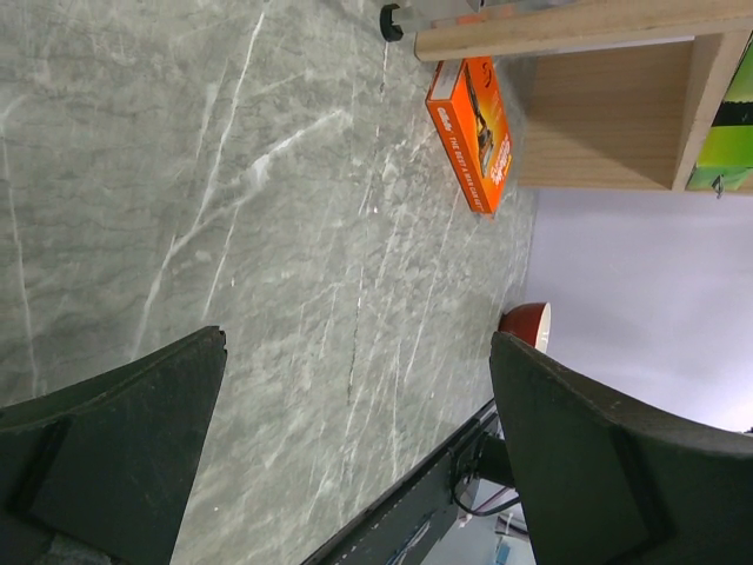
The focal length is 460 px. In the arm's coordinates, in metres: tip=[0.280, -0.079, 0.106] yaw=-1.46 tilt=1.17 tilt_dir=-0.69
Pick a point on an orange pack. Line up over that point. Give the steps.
Orange pack: pixel (464, 100)
Spot straight below the gripper: (164, 303)
Offset right in the image ≈ 0.283 m
Offset up in the image ≈ 0.131 m
Image right, in the arm's axes = (cos(yaw), sin(yaw)) = (cos(-1.46), sin(-1.46)) = (0.111, -0.994)
Image up, in the arm's axes = (-sin(yaw), cos(yaw)) = (0.994, 0.111)
Move = offset right × image right + offset up × image up = 0.283 × (0.111, -0.994) + 0.131 × (0.994, 0.111) = (0.162, -0.267) m
Goal = tip + move = (0.280, -0.079) + (0.162, -0.267) = (0.442, -0.346) m
Distance to move = √(0.162² + (-0.267)²) = 0.312 m
Lined up before the move (within 0.02 m)? 0.312 ≥ 0.02, so no
